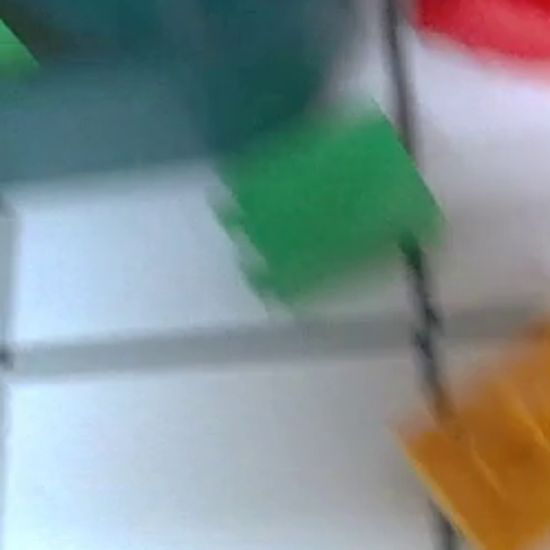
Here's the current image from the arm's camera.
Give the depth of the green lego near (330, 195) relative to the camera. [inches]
Roughly 7.3 in from the viewpoint.
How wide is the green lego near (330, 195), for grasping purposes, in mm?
It's about 41 mm across.
